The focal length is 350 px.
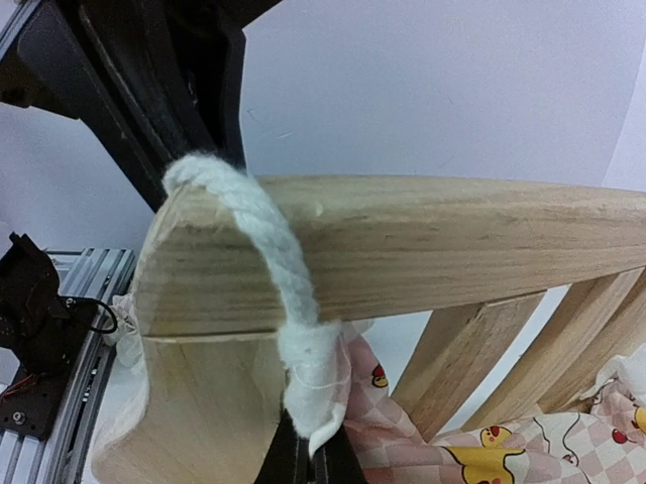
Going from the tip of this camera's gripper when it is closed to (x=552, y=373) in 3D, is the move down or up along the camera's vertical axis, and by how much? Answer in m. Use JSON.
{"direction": "down", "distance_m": 0.021}

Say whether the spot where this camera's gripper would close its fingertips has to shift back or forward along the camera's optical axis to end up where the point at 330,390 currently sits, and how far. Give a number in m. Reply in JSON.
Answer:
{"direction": "back", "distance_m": 0.025}

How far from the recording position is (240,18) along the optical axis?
0.102 metres

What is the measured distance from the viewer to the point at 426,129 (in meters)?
0.388

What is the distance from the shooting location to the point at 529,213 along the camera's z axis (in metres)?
0.064

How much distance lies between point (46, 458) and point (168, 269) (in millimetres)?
350

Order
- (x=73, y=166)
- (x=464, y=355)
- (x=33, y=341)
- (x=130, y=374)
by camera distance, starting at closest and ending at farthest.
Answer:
(x=464, y=355) < (x=33, y=341) < (x=130, y=374) < (x=73, y=166)

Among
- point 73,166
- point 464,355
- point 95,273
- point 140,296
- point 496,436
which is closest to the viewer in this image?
point 140,296

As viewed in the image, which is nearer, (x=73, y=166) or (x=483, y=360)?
(x=483, y=360)

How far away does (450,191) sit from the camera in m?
0.062

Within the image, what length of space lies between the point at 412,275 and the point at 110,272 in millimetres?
485

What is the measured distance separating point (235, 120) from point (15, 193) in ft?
1.740

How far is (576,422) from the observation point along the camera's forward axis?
0.566 ft

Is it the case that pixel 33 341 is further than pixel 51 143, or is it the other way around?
pixel 51 143

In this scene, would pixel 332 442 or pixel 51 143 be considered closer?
pixel 332 442

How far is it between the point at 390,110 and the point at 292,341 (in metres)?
0.364

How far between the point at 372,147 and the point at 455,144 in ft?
0.359

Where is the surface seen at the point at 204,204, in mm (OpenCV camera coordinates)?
(-16, -6, 49)

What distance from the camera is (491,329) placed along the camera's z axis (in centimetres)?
9.1

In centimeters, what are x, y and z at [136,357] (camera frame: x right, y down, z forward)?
(-19.6, 12.6, 33.2)

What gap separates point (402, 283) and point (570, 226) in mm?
49

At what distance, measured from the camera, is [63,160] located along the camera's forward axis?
370 mm

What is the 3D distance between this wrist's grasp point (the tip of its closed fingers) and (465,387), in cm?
6.4

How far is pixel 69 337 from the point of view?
1.081 ft

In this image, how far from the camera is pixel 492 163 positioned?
1.384 feet

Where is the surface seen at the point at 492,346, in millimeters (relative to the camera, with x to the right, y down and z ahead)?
(57, 34, 99)

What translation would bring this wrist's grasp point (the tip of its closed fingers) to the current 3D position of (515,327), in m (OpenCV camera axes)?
(0.063, -0.026, 0.001)
